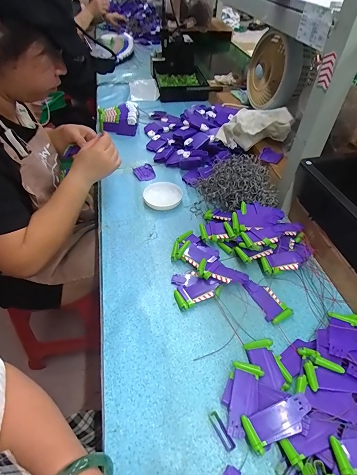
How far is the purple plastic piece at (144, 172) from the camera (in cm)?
75.1
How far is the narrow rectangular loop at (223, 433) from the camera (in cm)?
35.9
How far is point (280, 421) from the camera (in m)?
0.35
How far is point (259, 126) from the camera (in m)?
0.69
